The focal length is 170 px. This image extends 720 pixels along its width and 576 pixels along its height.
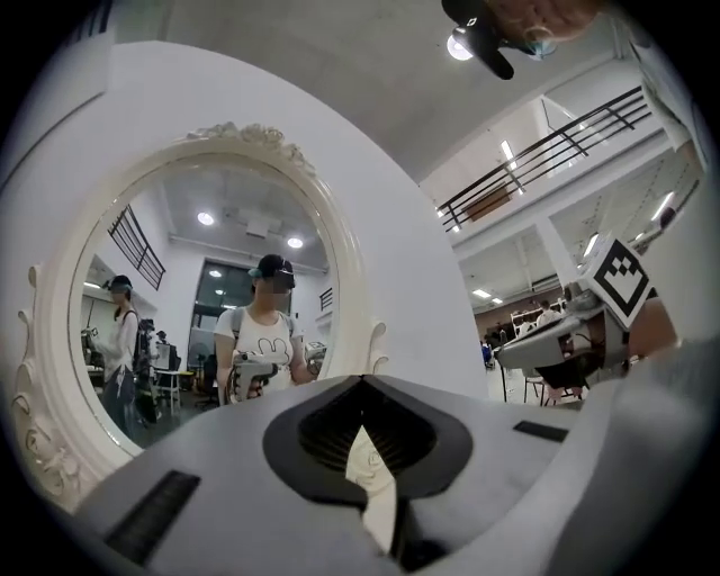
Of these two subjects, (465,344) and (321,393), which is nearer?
(321,393)

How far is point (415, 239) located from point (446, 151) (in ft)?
14.348

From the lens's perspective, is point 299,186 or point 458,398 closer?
point 458,398

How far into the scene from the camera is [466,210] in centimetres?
286.9

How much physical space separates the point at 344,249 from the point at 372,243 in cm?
14.0

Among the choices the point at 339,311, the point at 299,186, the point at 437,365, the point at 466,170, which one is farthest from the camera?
the point at 466,170

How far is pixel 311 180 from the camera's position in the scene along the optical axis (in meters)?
0.346

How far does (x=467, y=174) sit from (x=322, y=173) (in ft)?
16.102

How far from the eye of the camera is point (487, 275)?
360.7 centimetres

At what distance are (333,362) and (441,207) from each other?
3953mm

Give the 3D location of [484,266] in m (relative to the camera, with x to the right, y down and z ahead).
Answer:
(2.631, -0.455, 3.111)

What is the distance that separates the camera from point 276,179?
0.347 metres

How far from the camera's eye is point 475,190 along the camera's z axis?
2.770m

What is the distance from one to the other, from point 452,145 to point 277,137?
4665 mm

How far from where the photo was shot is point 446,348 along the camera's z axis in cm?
51.7

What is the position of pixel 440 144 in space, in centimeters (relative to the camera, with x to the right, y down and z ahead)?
(189.3, -336.6, 306.6)

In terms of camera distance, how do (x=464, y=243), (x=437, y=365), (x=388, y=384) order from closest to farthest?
(x=388, y=384), (x=437, y=365), (x=464, y=243)

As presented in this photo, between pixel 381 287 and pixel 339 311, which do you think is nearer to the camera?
pixel 339 311

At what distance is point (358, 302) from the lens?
309 millimetres

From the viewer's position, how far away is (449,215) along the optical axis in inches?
123.53

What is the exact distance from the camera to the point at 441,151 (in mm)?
3202

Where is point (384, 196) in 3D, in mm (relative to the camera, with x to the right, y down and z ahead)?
(96, -361, 620)

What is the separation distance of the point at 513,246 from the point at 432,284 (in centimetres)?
312.7
